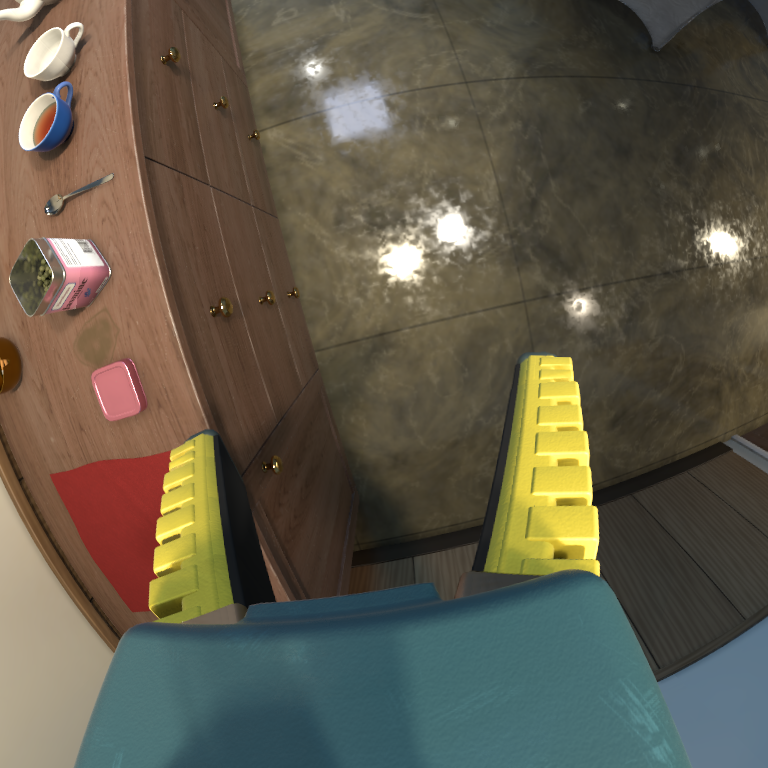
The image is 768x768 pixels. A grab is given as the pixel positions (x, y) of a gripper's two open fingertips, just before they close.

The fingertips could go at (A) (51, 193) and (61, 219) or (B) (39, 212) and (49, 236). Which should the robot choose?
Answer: A

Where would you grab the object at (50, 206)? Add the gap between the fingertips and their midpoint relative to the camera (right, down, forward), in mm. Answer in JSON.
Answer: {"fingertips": [[53, 192], [59, 219]], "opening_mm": 49, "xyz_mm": [-476, -259, 394]}

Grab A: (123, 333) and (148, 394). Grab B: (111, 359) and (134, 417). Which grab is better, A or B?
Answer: B

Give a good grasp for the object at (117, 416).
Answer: [[108, 359], [133, 418]]

